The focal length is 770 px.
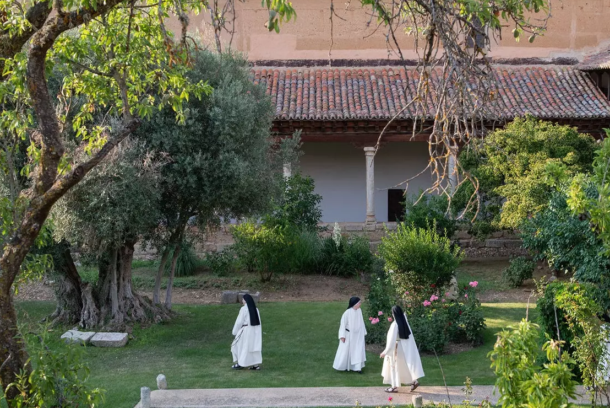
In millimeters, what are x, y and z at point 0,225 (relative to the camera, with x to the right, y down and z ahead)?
(-2031, 147, 5296)

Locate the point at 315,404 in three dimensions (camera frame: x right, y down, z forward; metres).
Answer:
(0.14, 2.57, 9.85)

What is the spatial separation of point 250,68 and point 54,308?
20.6 feet

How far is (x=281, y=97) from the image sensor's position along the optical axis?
22.0m

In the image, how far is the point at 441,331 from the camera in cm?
1251

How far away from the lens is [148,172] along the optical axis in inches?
497

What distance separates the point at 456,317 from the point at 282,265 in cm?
625

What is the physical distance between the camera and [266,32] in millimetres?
23704

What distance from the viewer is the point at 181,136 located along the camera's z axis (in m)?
12.8

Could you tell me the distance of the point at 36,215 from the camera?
4506 mm

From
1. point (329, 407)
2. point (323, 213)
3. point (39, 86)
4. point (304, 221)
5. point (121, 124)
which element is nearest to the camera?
point (39, 86)

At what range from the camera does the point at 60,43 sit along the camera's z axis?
526 centimetres

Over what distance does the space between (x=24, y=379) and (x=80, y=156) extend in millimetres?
7530

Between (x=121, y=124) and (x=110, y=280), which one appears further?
(x=110, y=280)

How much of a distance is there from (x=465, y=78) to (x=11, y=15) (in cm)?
283

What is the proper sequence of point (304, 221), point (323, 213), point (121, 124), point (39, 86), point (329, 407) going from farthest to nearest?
point (323, 213), point (304, 221), point (121, 124), point (329, 407), point (39, 86)

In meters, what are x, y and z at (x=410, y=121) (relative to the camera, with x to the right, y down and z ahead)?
(2.96, -2.32, 21.58)

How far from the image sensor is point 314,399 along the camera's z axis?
10.1m

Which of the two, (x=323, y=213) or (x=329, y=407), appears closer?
(x=329, y=407)

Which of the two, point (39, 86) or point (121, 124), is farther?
point (121, 124)

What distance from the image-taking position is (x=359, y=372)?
11693 mm

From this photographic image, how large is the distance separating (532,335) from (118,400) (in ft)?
26.6

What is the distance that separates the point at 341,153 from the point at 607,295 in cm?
1296
